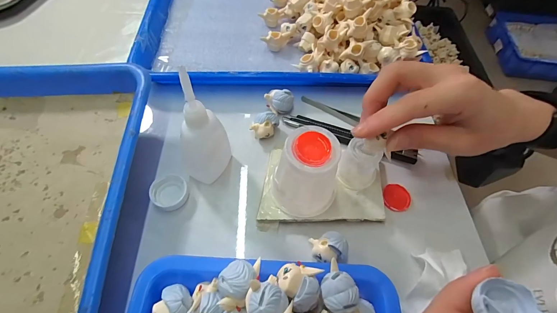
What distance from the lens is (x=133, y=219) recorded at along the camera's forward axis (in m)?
0.23

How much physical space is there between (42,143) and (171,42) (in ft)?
0.59

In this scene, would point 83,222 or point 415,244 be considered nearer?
point 83,222

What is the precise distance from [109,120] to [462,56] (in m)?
0.81

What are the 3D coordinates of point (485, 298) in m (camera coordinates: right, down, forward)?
(0.083, 0.057, 0.112)

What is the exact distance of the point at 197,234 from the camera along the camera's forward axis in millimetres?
229

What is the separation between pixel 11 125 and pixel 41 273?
0.14 metres

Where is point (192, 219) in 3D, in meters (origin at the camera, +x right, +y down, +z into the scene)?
(-0.072, 0.053, 0.236)

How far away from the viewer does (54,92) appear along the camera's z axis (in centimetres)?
26.0

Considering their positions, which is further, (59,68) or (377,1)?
(377,1)

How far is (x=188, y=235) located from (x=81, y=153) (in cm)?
11.6

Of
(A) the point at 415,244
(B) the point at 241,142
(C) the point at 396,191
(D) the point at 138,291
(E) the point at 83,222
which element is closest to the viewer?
(D) the point at 138,291

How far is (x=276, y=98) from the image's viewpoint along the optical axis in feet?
0.94

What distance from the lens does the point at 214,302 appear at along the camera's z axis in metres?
0.18

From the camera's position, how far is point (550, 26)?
1549 mm

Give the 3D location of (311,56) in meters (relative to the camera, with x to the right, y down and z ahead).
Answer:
(0.036, -0.111, 0.311)

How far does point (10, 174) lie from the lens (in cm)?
22.9

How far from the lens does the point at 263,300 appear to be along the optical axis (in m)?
0.15

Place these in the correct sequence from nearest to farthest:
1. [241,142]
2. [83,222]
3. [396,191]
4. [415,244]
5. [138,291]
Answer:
[138,291] → [83,222] → [415,244] → [396,191] → [241,142]

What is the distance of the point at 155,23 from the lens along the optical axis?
1.130ft

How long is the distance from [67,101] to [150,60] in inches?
3.62

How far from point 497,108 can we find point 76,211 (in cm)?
31.8
